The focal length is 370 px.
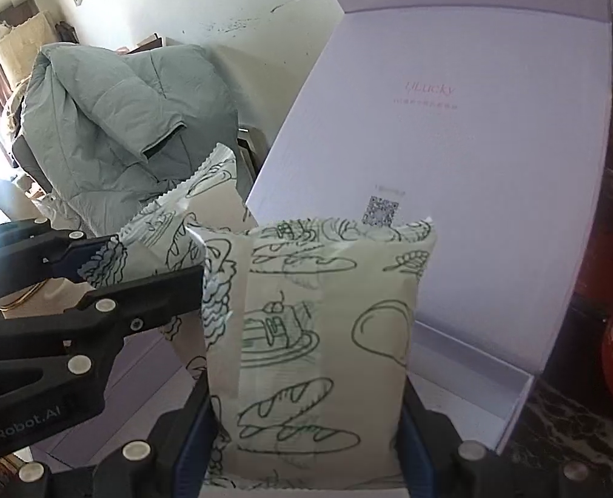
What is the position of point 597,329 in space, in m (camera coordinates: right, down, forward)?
(0.201, 0.050, 0.194)

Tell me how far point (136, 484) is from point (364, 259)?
83mm

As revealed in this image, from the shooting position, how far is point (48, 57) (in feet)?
2.13

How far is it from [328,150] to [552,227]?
0.15 metres

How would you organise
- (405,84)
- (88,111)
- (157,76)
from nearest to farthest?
(405,84)
(88,111)
(157,76)

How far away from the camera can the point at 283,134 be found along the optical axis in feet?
0.91

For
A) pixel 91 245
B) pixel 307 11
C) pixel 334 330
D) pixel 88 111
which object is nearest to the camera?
pixel 334 330

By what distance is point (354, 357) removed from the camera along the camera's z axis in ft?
0.30

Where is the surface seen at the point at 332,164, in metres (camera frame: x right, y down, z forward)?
(0.017, -0.056, 0.240)

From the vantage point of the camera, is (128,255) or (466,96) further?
(466,96)

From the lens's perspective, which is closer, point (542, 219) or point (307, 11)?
point (542, 219)

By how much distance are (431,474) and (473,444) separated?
0.01 m

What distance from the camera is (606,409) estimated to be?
15.5 cm

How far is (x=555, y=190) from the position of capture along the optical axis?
152 mm

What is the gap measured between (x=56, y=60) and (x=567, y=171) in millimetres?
962

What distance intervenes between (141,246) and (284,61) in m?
0.59

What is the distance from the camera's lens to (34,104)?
646 millimetres

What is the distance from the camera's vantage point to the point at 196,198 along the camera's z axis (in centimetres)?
15.6

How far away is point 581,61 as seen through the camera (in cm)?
15.5

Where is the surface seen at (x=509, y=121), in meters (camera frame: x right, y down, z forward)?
(0.111, -0.073, 0.176)

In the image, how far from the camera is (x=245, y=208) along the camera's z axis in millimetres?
160

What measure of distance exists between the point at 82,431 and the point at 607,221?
1.227ft

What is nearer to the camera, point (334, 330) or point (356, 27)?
point (334, 330)
